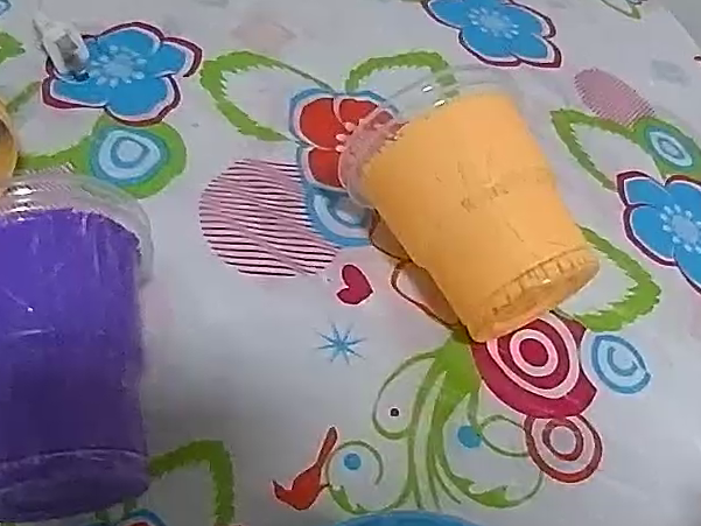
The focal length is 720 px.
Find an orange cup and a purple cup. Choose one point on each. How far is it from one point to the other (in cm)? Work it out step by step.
Orange cup: at (449, 165), depth ≈ 23.0 cm
Purple cup: at (28, 269), depth ≈ 16.5 cm
Difference across the image ≈ 11.9 cm
Depth difference = 23.0 − 16.5 = 6.5 cm
Total distance = √(difference across the image² + depth difference²) = √(11.9² + 6.5²) = 13.6 cm
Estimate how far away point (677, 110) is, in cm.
39.7
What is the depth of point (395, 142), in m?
0.234
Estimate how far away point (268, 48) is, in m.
0.333
